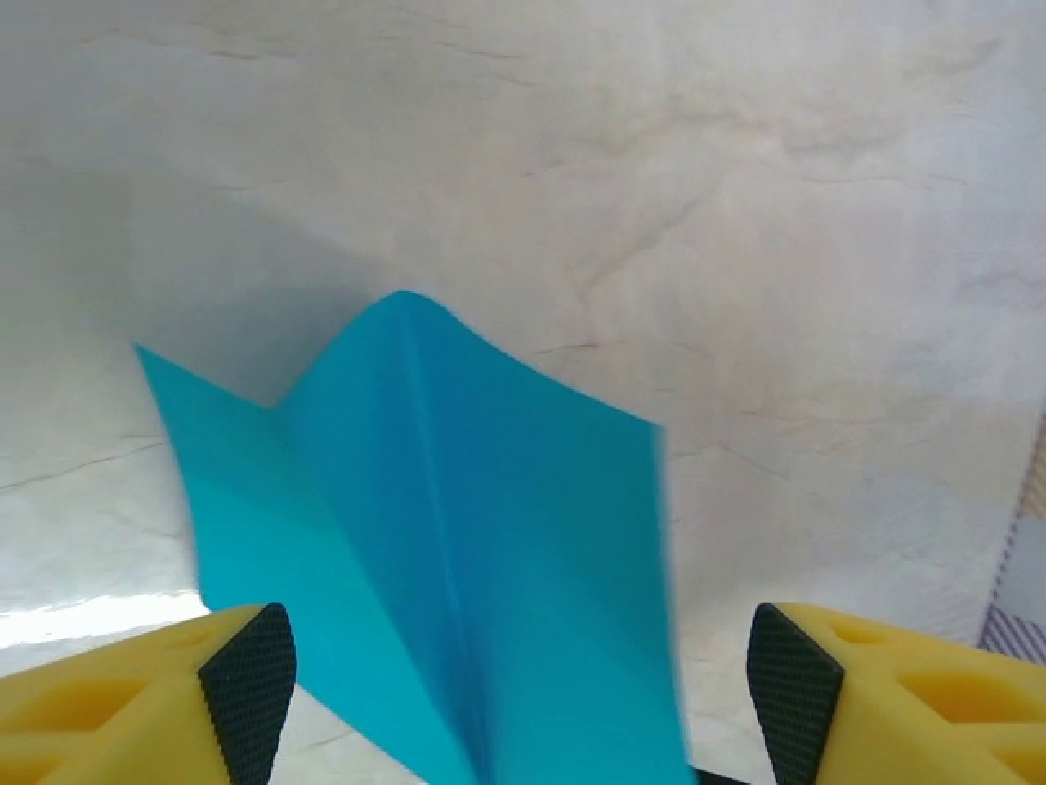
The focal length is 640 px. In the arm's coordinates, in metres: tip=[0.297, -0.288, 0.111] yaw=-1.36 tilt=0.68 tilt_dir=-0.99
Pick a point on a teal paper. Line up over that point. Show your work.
Teal paper: pixel (448, 514)
Spot straight below the gripper: (316, 483)
Offset right in the image ≈ 0.036 m
Offset up in the image ≈ -0.018 m
Image right, in the arm's axes = (cos(yaw), sin(yaw)) = (cos(-1.36), sin(-1.36)) = (0.209, -0.978)
Image up, in the arm's axes = (-sin(yaw), cos(yaw)) = (0.978, 0.209)
Move = offset right × image right + offset up × image up = 0.036 × (0.209, -0.978) + (-0.018) × (0.978, 0.209) = (-0.010, -0.039) m
New position = tip + move = (0.297, -0.288) + (-0.010, -0.039) = (0.287, -0.327) m
Length of the move = √((-0.010)² + (-0.039)²) = 0.040 m
Lined up before the move (within 0.02 m)? 0.040 ≥ 0.02, so no
